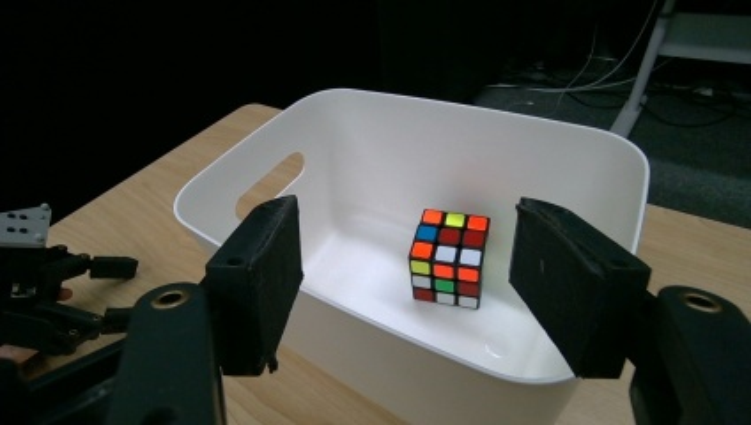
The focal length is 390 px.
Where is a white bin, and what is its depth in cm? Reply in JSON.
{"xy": [454, 365], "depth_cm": 15.2}
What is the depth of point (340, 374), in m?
0.27
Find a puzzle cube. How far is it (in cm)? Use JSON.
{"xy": [447, 252], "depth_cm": 29.7}
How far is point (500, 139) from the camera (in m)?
0.28
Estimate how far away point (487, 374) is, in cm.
14.3
